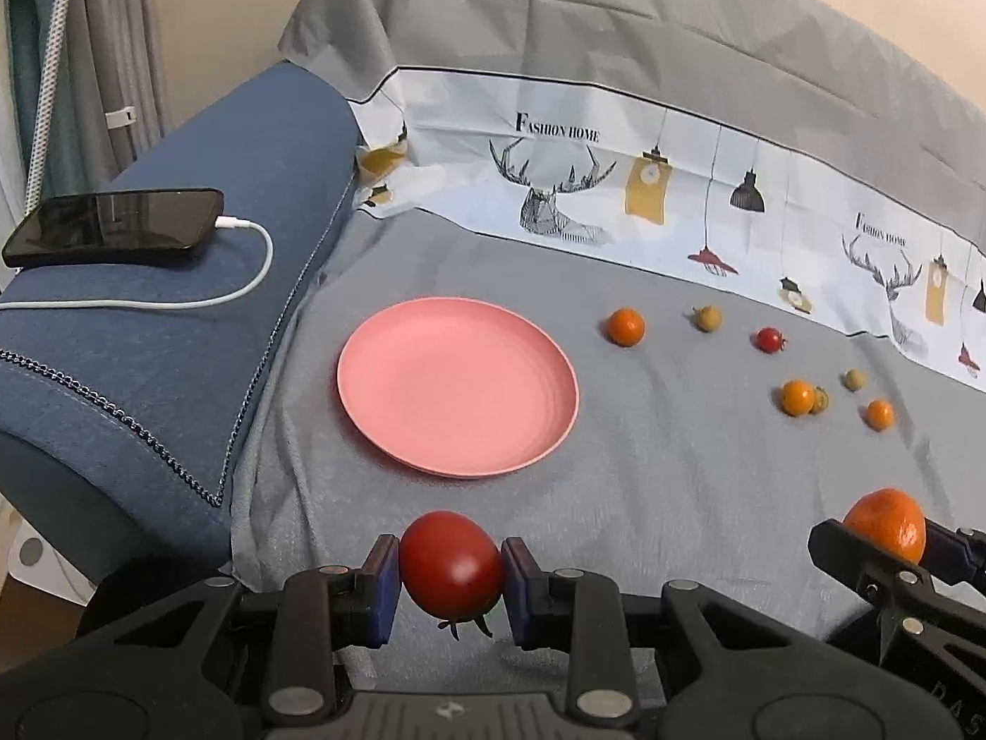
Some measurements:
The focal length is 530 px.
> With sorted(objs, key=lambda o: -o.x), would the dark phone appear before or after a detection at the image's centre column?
After.
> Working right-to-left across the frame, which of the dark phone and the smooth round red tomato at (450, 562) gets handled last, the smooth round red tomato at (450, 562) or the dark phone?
The dark phone.
